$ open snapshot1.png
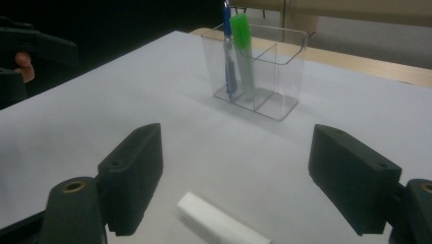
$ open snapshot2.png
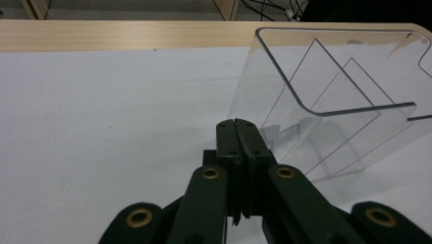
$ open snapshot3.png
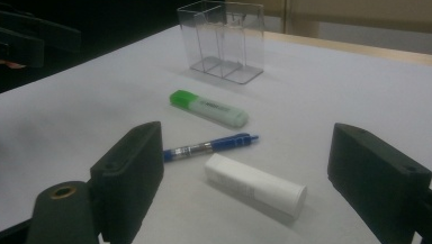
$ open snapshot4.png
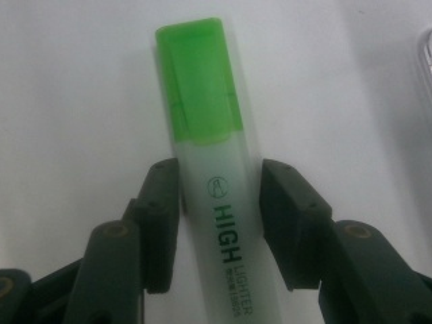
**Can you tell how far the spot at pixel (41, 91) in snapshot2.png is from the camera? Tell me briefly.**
Around 19.1 centimeters.

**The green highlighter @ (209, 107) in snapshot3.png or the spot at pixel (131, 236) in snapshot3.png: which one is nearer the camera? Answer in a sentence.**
It's the spot at pixel (131, 236) in snapshot3.png.

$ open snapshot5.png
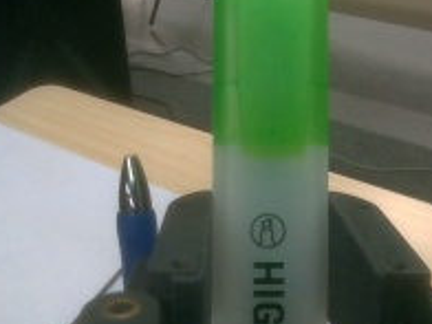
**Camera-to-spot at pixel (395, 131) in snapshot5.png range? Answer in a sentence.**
I'd say 158.6 centimeters.

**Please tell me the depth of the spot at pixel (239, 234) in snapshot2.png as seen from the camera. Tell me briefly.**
15.0 centimeters from the camera.

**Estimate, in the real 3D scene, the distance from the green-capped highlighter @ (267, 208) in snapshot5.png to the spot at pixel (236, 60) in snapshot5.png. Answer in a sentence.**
The distance is about 2.6 centimeters.

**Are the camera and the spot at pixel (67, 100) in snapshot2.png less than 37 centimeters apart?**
yes

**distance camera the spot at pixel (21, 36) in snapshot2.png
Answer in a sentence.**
The camera is 25.5 centimeters from the spot at pixel (21, 36) in snapshot2.png.

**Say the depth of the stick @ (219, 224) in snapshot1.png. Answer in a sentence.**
That's 18.7 centimeters.

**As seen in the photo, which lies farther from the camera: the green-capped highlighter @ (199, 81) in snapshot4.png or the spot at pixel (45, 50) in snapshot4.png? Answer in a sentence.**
The spot at pixel (45, 50) in snapshot4.png is the farther one.

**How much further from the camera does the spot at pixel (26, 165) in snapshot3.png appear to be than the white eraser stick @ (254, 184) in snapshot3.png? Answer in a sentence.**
Depth difference is 8.6 centimeters.

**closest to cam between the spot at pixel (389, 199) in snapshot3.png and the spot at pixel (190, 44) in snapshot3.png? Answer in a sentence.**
That would be the spot at pixel (389, 199) in snapshot3.png.

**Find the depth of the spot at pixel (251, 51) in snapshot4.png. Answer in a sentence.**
The spot at pixel (251, 51) in snapshot4.png sits about 11.2 centimeters away.

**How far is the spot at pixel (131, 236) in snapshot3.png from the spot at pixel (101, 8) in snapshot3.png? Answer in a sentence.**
They're about 67.3 centimeters apart.

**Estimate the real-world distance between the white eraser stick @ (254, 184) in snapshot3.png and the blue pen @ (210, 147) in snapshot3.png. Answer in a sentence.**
I'd say 7.8 centimeters.

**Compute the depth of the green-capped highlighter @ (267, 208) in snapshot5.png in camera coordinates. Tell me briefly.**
7.9 centimeters or so.

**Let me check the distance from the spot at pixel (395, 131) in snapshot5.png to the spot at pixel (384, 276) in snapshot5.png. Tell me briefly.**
Just about 162.9 centimeters.

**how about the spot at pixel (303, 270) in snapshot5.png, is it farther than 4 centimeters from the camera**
yes

